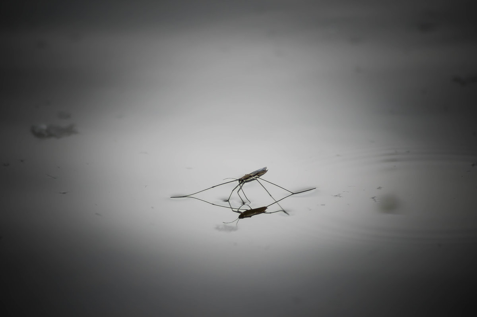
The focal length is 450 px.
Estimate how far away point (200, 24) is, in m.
0.189
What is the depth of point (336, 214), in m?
0.123
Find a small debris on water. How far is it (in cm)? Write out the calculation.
Pixel: (52, 130)
Endpoints: (31, 130), (77, 131)
Span in the image = sqrt((77 - 31)^2 + (131 - 130)^2) = 46 px
Actual span ≈ 1.6 cm
Depth = focal length * actual span / span in the image = 450 * 1.6 / 46 = 15.7 cm
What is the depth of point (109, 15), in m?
0.189
